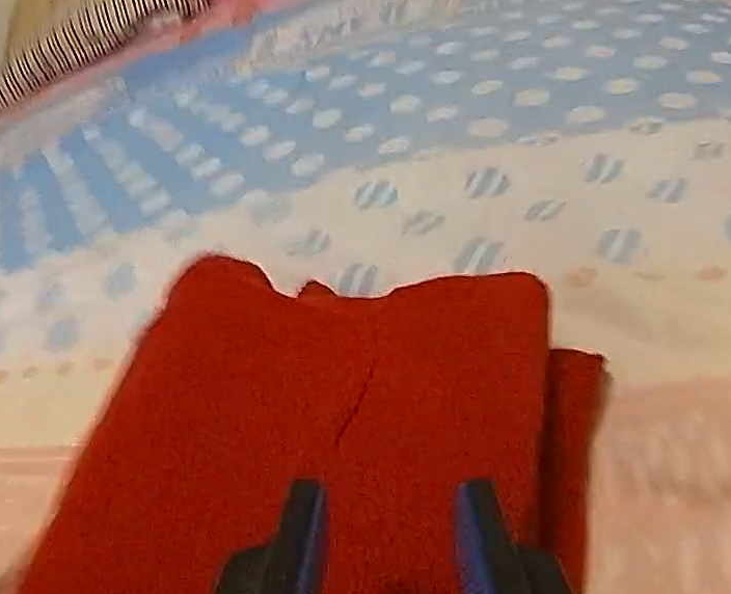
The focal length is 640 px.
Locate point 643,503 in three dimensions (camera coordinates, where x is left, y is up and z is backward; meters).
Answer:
(-0.096, -0.071, -0.197)

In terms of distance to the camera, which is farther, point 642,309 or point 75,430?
point 75,430

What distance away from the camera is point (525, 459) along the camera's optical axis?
0.643 feet

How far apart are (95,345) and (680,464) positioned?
0.336 metres

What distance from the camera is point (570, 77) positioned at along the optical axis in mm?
484

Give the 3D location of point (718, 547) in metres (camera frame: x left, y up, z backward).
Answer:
(-0.115, -0.081, -0.174)

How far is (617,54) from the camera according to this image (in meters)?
0.504

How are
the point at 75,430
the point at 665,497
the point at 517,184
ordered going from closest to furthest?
the point at 665,497, the point at 75,430, the point at 517,184

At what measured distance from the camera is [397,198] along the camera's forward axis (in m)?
0.396

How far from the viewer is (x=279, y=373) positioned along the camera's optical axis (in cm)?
25.7

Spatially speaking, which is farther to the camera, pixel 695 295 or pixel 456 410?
pixel 695 295

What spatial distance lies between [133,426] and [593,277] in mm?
218

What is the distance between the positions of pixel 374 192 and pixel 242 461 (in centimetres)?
22.8

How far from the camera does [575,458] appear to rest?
8.34 inches

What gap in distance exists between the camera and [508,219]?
1.134 ft

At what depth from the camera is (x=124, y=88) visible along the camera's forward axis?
37.75 inches

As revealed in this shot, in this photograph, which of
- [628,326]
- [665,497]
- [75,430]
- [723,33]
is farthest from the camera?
[723,33]

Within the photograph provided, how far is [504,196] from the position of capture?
0.365 metres

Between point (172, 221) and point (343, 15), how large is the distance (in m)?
0.545

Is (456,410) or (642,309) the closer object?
(456,410)

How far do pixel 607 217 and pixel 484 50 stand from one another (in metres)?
0.333

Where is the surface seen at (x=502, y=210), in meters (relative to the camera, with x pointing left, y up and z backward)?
(-0.077, 0.050, -0.356)

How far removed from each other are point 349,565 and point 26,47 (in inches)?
64.39
